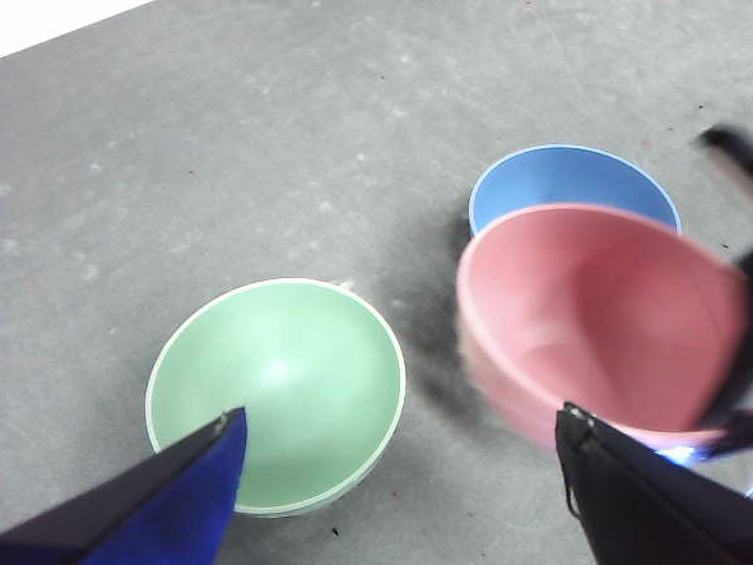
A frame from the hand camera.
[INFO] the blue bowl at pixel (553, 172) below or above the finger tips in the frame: above
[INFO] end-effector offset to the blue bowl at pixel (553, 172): 12.6 cm right, then 0.7 cm up, then 38.0 cm forward
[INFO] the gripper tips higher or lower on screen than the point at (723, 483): higher
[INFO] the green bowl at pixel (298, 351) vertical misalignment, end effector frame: 10.1 cm down
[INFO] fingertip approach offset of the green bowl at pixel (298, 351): 25.7 cm
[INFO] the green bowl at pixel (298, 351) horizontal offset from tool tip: 7.4 cm left
